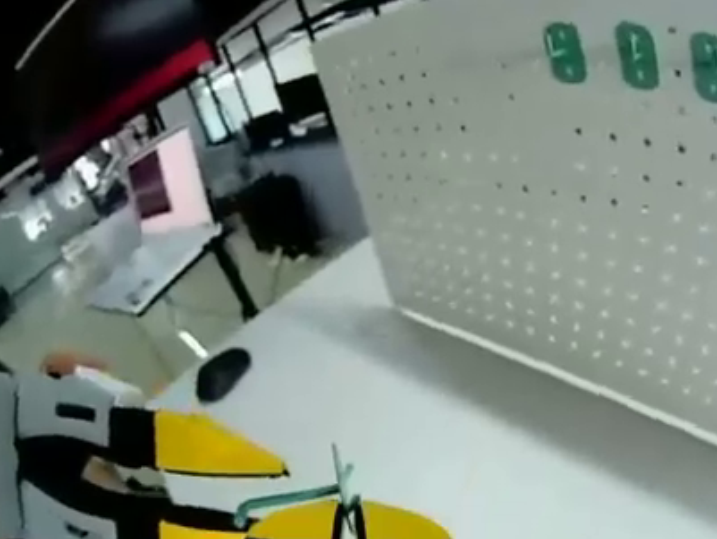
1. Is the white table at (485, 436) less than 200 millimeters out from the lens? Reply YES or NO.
NO
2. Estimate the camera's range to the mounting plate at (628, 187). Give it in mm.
roughly 217 millimeters
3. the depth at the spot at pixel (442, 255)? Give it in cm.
roughly 40.7 centimeters
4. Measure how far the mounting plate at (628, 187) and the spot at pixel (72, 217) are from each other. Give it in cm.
roughly 505.9 centimeters
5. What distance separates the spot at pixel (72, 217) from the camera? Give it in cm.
roughly 364.7 centimeters
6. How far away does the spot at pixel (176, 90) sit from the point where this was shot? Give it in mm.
roughly 570 millimeters
